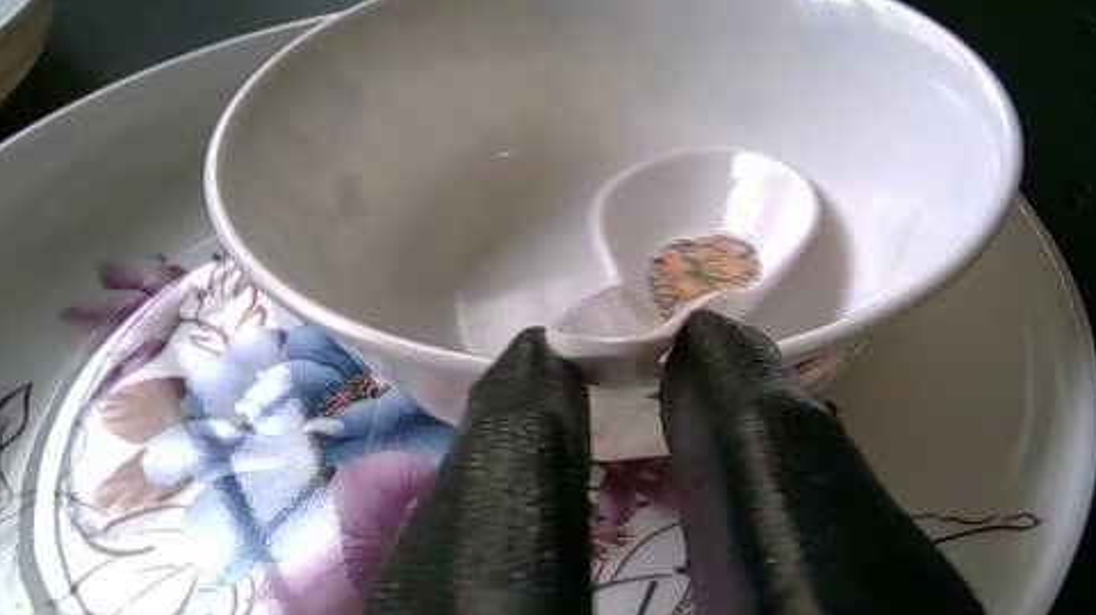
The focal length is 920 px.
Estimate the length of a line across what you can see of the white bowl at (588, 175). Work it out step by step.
Physical size ≈ 12.8 cm
Opposite edges: (217, 226), (1014, 118)
Apparent size = √((1014 - 217)² + (226 - 118)²) = 804 px
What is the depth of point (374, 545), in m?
0.150
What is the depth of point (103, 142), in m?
0.210
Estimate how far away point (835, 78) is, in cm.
17.8
